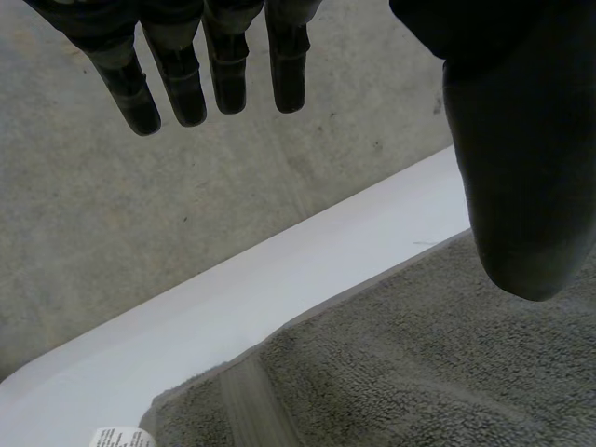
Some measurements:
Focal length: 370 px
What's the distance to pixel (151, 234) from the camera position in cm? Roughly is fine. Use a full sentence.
Looking through the camera, pixel (151, 234) is about 62 centimetres away.
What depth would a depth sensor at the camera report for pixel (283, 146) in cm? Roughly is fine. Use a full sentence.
The scene depth at pixel (283, 146) is 70 centimetres.
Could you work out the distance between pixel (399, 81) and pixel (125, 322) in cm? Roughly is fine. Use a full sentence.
The segment joining pixel (399, 81) and pixel (125, 322) has a length of 70 centimetres.
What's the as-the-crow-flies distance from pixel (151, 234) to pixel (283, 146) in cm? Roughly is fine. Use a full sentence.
Taking depth into account, pixel (151, 234) and pixel (283, 146) are 29 centimetres apart.
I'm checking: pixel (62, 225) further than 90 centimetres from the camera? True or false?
False.
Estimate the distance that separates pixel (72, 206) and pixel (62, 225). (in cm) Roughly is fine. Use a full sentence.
The straight-line distance between pixel (72, 206) and pixel (62, 225) is 3 centimetres.
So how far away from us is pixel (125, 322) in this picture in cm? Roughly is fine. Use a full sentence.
The camera's distance to pixel (125, 322) comes out to 57 centimetres.
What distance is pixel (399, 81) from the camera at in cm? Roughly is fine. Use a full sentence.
The photo places pixel (399, 81) at a depth of 78 centimetres.
